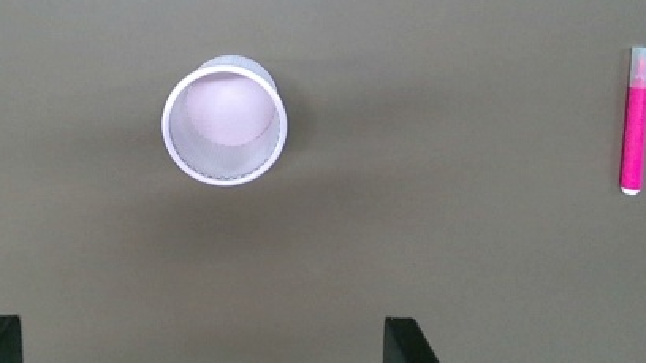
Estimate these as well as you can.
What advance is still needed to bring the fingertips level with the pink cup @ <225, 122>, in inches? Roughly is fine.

Along the tool axis, the pink cup @ <225, 122> sits beyond the tool tip by 14 inches.

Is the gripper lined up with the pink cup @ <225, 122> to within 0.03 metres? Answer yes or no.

yes

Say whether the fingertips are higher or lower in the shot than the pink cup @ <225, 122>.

In the shot, the fingertips appear lower than the pink cup @ <225, 122>.

